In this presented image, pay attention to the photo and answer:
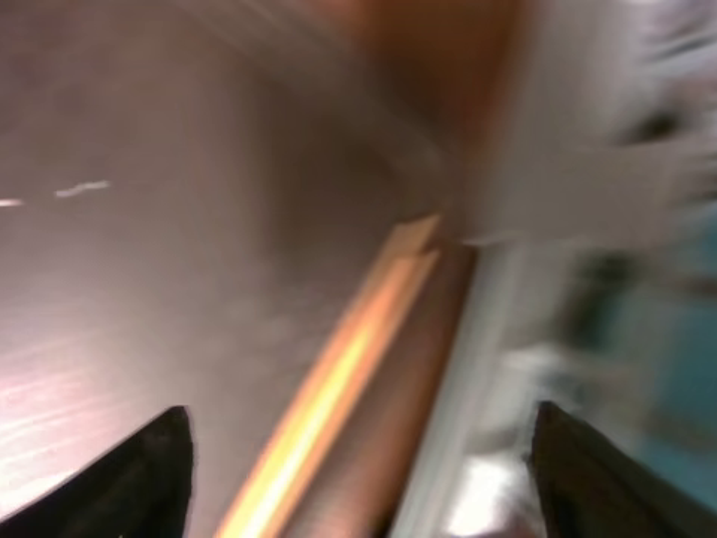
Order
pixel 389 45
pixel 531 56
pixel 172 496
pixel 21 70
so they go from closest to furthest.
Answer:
pixel 172 496
pixel 21 70
pixel 389 45
pixel 531 56

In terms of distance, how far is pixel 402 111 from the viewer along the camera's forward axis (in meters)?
0.20

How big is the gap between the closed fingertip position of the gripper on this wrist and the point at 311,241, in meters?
0.12

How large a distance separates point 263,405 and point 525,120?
0.552 ft

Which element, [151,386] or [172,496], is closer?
[172,496]

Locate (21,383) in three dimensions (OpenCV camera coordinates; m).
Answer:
(-0.122, 0.041, 0.176)

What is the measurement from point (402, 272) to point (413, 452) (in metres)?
0.09

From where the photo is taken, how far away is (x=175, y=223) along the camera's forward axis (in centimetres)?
18.4

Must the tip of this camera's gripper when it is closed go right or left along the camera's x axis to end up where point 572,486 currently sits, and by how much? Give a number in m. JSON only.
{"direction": "right", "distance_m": 0.036}

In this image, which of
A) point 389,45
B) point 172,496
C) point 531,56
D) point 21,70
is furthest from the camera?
point 531,56

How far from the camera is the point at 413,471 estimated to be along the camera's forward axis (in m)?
0.23

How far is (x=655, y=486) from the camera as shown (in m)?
0.07

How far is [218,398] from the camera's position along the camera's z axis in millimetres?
196

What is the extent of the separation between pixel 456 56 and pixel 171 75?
0.12 meters

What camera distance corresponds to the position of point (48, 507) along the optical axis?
6.3 cm

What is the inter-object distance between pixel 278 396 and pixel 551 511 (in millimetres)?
133

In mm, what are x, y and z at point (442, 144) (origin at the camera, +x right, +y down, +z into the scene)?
(37, -54, 209)

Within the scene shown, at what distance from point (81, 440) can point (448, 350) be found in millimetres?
154

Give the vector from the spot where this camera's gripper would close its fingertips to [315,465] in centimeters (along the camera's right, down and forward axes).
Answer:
(-1.9, 5.1, 11.5)

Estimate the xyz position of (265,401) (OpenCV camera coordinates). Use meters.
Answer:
(-0.039, 0.055, 0.202)

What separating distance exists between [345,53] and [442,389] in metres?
0.15

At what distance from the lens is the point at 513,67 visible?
0.22 metres

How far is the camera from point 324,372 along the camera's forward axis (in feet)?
0.68

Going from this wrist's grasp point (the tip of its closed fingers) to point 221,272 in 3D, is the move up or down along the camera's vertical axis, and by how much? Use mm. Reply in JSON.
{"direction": "up", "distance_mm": 33}

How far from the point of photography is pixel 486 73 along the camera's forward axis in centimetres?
21.5

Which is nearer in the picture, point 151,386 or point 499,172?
point 151,386
